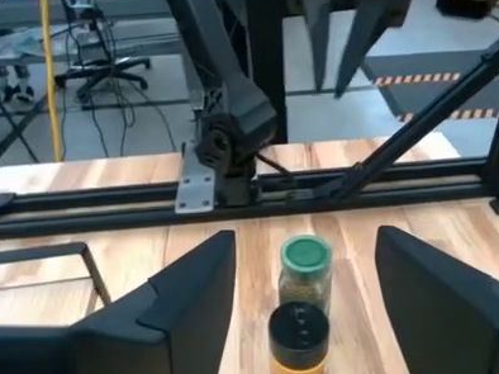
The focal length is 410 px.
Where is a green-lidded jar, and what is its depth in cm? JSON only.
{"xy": [305, 274], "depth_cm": 34.5}
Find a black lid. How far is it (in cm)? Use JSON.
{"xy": [298, 322], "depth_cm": 29.6}
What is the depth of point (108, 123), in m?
2.371
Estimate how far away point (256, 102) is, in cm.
48.8
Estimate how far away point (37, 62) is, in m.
2.034
